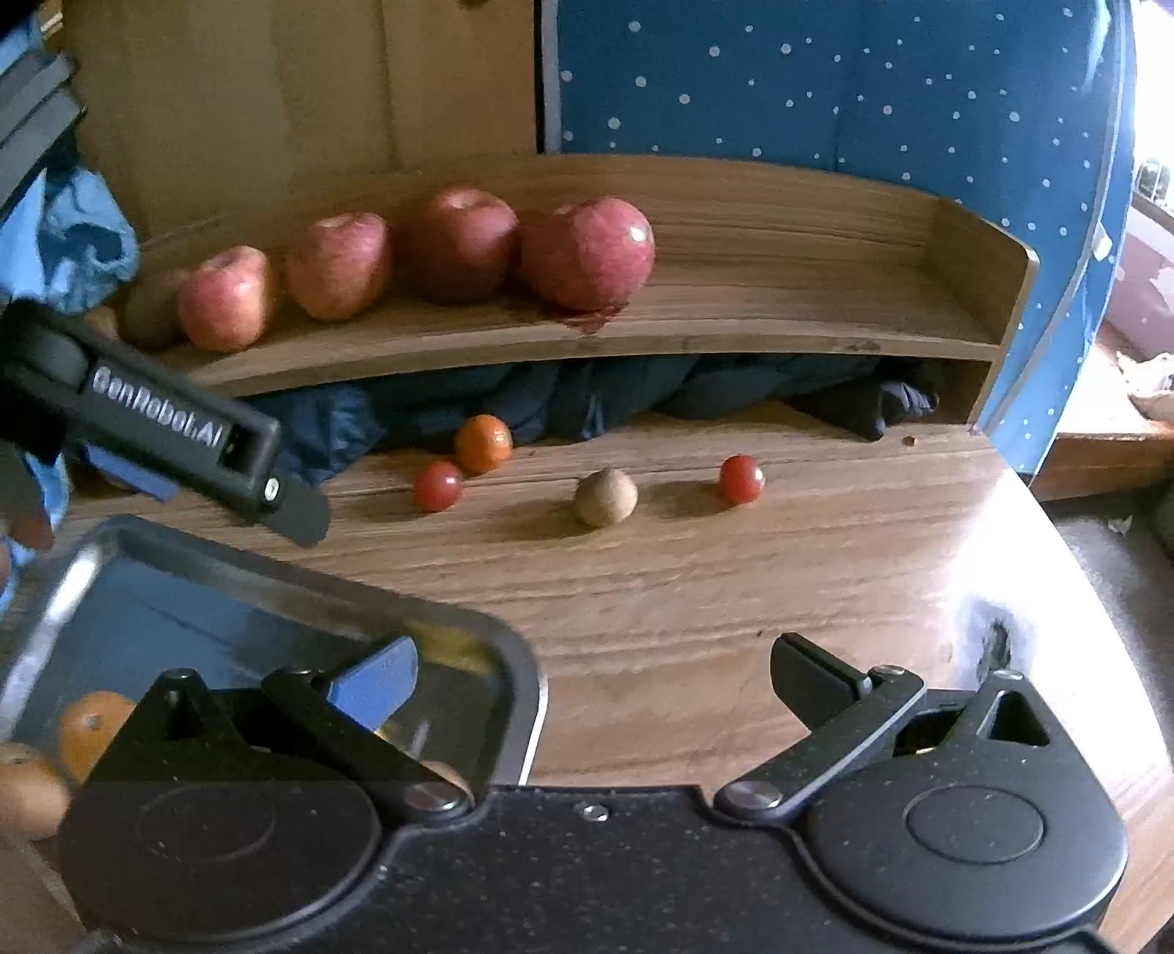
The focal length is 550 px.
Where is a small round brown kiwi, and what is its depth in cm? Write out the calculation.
Position in the image: (604, 497)
Edges: (574, 510), (636, 486)
Size in pixels = sqrt((636 - 574)^2 + (510 - 486)^2) = 66 px
Physical size ≈ 3.1 cm
Depth = focal length * physical size / size in pixels = 550 * 3.1 / 66 = 25.8 cm
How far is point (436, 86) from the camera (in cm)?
25.1
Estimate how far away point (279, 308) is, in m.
0.291
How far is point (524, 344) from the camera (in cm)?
26.4
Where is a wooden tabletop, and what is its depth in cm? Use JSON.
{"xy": [734, 624], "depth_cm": 23.0}
